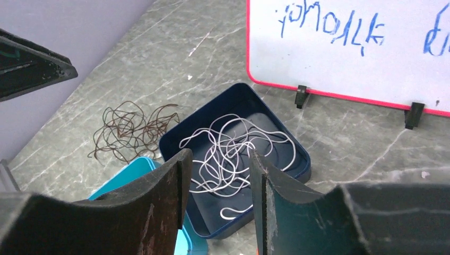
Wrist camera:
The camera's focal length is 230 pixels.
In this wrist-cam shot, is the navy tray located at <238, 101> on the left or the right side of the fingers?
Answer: right
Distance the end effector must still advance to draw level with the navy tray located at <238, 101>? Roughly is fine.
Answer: ~9 inches
